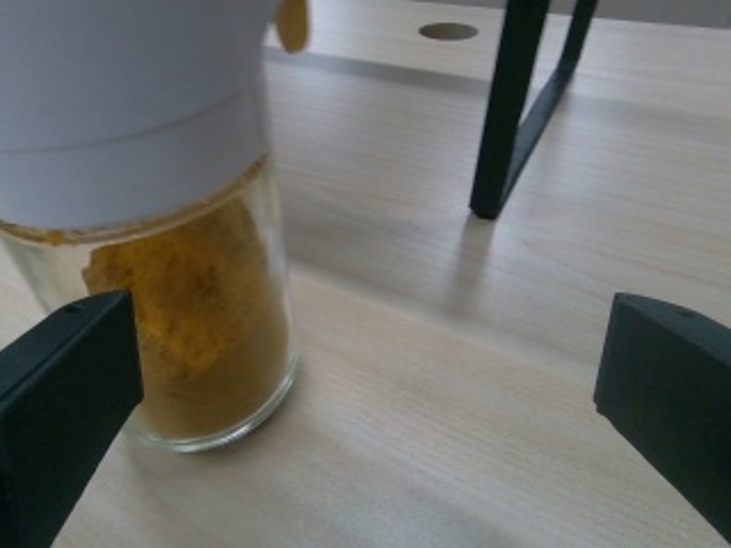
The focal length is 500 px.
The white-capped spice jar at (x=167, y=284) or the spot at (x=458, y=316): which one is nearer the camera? the white-capped spice jar at (x=167, y=284)
